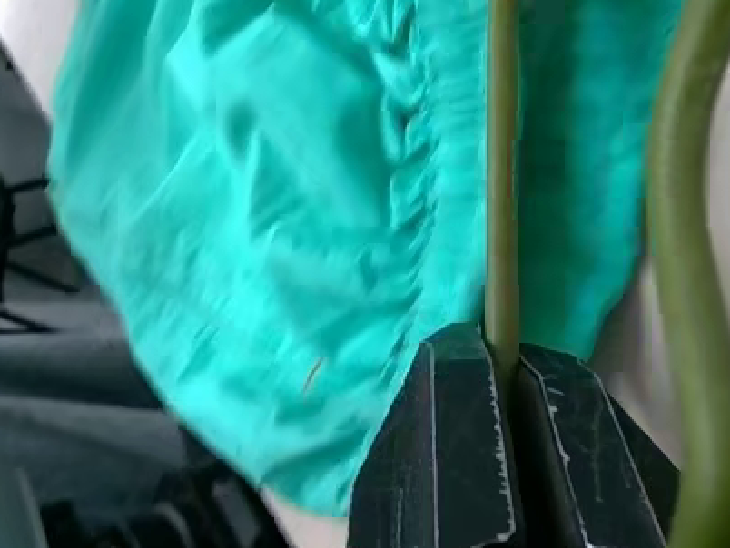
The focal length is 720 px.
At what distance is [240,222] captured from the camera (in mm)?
193

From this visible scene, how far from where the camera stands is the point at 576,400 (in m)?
0.070

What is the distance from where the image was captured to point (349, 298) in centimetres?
15.1

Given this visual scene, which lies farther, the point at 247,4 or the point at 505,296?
the point at 247,4

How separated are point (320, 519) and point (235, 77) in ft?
0.381

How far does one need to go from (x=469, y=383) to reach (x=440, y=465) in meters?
0.012

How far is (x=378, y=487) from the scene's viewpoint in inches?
2.63

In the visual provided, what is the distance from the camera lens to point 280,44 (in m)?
0.175

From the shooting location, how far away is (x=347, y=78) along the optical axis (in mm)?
153

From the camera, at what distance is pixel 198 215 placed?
0.731 ft

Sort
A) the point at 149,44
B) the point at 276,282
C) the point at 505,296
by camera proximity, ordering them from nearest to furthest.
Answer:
1. the point at 505,296
2. the point at 276,282
3. the point at 149,44

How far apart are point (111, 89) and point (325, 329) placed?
178 mm

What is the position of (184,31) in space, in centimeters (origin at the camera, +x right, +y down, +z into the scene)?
(-5.7, -7.8, 24.3)

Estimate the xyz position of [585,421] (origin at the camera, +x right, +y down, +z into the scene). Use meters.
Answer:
(0.021, 0.014, 0.067)

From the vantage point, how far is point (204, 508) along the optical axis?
35.4 centimetres

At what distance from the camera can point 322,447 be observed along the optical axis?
15.9cm

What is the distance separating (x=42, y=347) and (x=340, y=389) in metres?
0.799

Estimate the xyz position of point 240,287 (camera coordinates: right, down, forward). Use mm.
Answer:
(-32, 4, 193)

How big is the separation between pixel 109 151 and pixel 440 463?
0.841 ft

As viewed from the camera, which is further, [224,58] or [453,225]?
[224,58]

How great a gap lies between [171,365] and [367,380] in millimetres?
91

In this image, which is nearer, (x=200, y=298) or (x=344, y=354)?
(x=344, y=354)

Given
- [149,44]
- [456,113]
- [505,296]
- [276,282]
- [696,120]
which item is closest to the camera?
[696,120]
